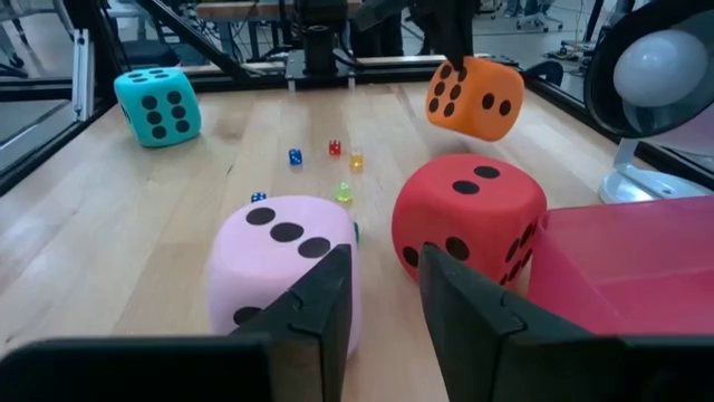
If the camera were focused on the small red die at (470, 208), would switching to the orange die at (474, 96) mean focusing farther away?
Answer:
yes
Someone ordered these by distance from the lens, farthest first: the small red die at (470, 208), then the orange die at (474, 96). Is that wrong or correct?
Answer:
wrong
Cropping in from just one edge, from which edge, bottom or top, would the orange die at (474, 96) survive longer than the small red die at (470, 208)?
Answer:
bottom
